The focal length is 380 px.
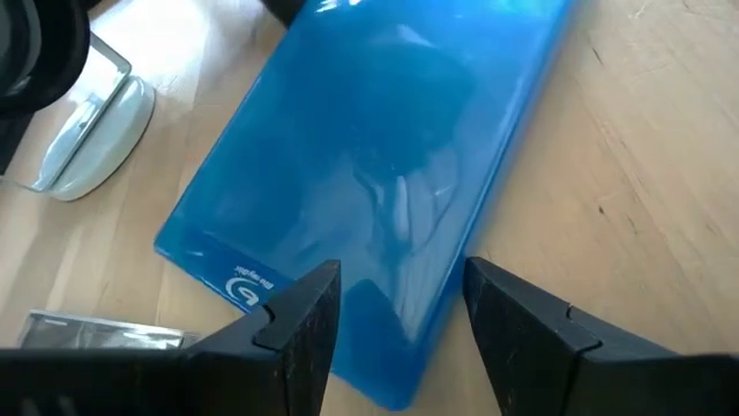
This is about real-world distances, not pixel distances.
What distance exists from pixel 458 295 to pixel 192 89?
21.7 centimetres

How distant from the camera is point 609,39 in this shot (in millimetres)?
120

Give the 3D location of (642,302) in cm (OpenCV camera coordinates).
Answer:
(6.4, 2.1, 8.7)

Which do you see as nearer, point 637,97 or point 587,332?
point 587,332

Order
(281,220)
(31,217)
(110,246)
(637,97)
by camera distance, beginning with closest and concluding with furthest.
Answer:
(637,97) < (281,220) < (110,246) < (31,217)

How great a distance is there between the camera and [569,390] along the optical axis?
0.199ft

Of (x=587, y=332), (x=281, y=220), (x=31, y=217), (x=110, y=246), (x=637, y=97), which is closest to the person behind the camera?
(x=587, y=332)

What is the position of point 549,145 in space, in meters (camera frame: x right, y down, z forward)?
(0.054, -0.021, 0.115)

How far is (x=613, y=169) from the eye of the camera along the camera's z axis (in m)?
0.103

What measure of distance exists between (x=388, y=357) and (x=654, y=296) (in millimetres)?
68

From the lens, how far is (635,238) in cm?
9.3

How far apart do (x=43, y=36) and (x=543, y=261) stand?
0.804ft

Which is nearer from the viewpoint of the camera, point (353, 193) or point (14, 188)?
point (353, 193)

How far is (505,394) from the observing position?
3.38 inches

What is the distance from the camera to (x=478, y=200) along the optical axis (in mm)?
114

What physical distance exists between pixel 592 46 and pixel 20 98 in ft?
0.833

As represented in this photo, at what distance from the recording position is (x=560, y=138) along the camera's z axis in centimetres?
11.4

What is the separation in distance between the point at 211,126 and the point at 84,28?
79mm

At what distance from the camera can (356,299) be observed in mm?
116

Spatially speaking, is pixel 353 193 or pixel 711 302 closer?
pixel 711 302

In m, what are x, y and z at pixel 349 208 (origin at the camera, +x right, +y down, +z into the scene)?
(-0.008, -0.001, 0.131)

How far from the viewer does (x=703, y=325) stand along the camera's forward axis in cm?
8.1

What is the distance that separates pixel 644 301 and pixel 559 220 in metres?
0.028
